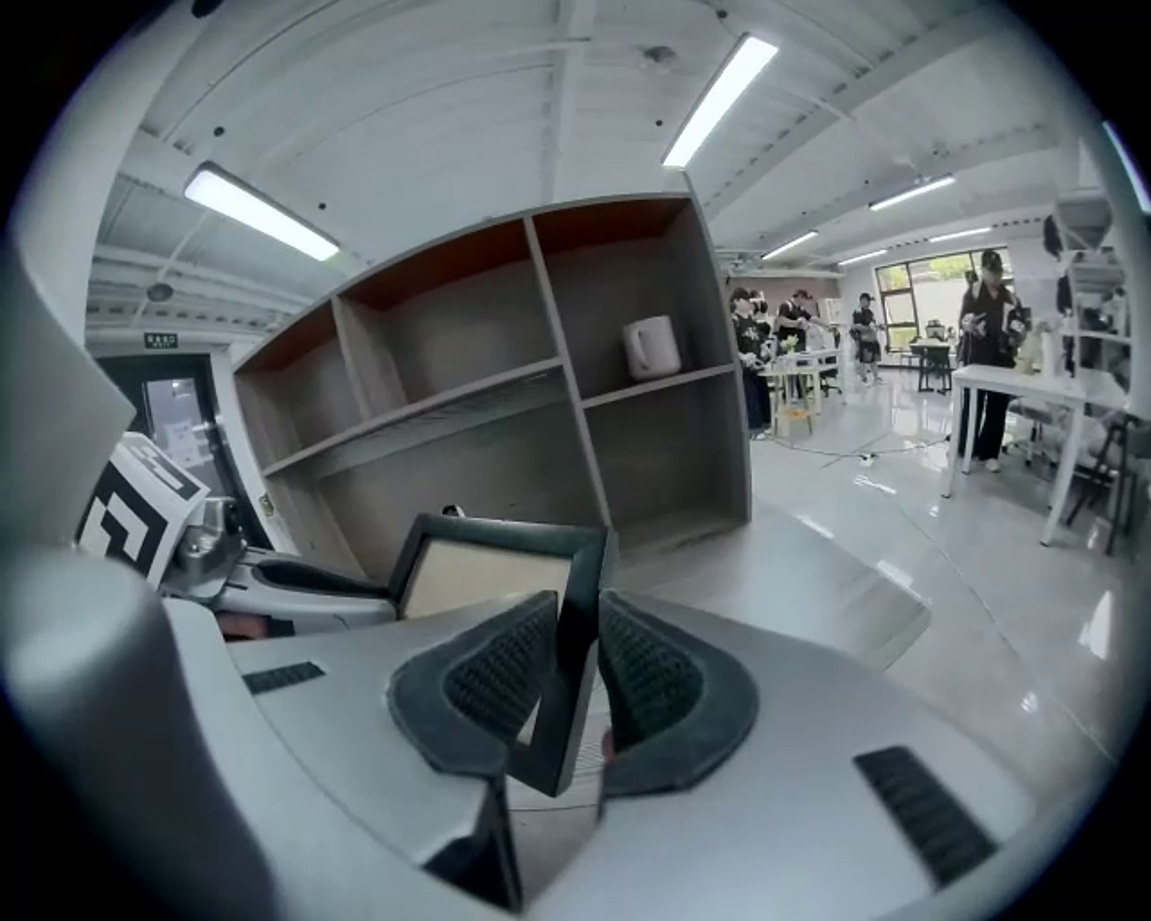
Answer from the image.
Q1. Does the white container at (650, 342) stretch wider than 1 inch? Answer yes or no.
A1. Yes.

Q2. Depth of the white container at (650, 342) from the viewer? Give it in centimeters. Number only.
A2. 38.5

